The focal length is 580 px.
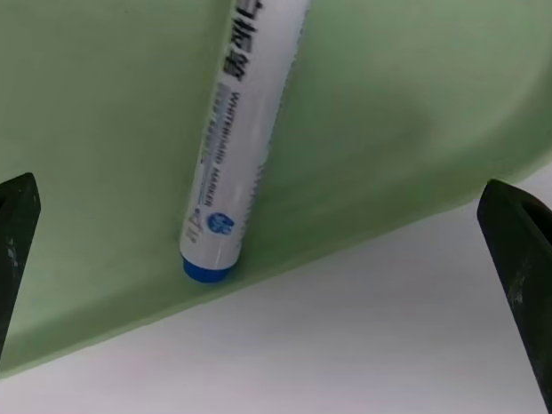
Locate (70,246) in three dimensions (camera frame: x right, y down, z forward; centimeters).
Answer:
(-6.3, 1.2, 17.0)

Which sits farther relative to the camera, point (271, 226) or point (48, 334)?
point (48, 334)

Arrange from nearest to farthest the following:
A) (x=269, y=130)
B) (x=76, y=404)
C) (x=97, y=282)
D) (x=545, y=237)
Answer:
(x=545, y=237) → (x=269, y=130) → (x=97, y=282) → (x=76, y=404)

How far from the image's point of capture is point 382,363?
0.646ft

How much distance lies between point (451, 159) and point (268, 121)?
0.165 feet

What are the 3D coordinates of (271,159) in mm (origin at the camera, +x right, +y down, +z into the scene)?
(-2, -12, 152)

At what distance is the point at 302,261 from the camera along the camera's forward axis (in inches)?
6.30

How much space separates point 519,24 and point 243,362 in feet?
0.429

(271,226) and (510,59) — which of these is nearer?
(510,59)

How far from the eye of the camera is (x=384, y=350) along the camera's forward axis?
19.4 cm

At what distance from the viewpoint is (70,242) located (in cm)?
16.9

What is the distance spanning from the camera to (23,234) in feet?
0.347

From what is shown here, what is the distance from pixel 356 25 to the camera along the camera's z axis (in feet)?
0.437

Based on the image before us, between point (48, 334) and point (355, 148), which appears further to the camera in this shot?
point (48, 334)

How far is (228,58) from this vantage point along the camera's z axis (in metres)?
0.123

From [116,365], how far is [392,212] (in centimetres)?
11.4

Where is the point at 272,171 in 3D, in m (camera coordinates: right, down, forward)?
(-0.001, -0.009, 0.154)

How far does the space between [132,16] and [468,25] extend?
0.075 metres

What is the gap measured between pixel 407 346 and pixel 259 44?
0.383ft

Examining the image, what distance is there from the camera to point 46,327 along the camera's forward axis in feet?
0.619

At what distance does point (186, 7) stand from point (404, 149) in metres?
0.064

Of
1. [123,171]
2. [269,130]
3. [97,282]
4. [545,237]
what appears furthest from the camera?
[97,282]

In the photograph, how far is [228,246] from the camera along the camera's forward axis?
5.89 inches
